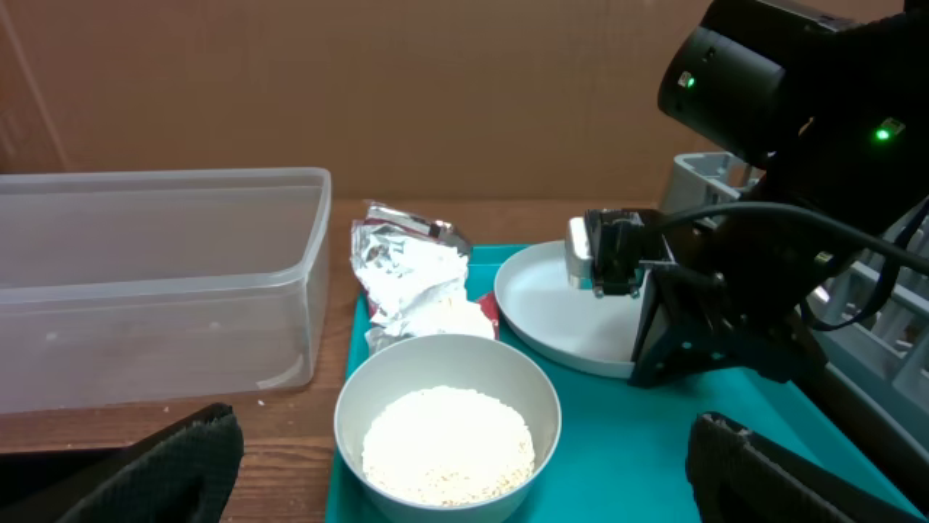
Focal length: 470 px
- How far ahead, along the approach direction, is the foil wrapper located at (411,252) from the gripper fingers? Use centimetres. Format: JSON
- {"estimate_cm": 28.1}
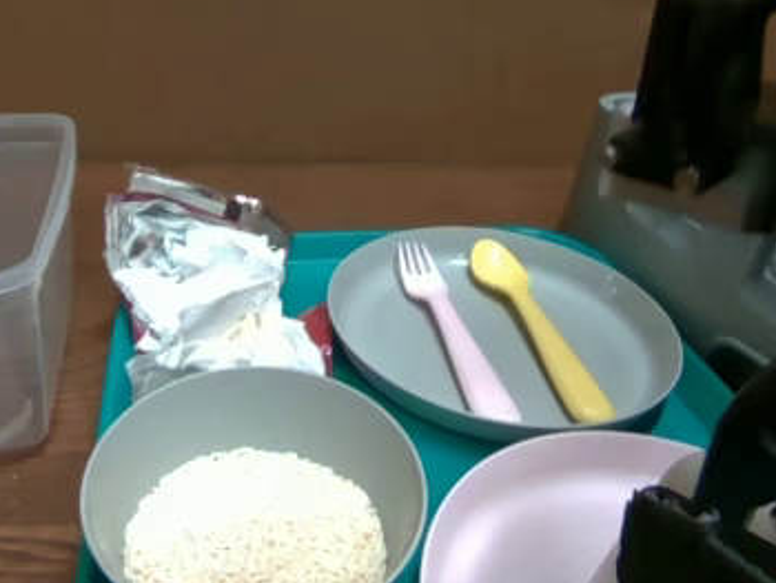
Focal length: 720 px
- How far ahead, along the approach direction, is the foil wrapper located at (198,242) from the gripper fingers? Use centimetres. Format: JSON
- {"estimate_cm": 28.2}
